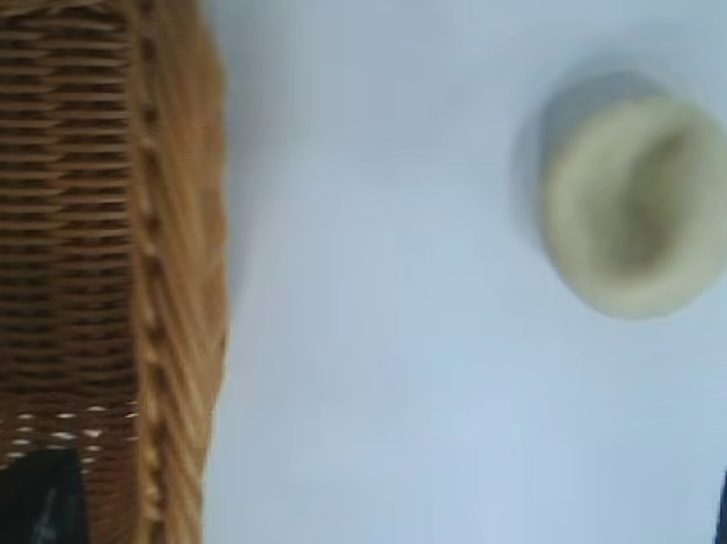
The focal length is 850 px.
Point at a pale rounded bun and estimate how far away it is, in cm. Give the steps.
Location: (645, 193)
Opposite edges: (590, 118), (699, 293)
Span in pixels = sqrt((699 - 590)**2 + (293 - 118)**2) = 206 px
True span ~ 5.8 cm
Depth = focal length * true span / span in pixels = 850 * 5.8 / 206 = 23.9 cm
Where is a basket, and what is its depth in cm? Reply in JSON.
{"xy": [41, 303], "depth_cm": 27.3}
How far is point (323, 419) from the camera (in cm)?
28.2
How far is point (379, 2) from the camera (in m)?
0.25
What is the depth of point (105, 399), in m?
0.28
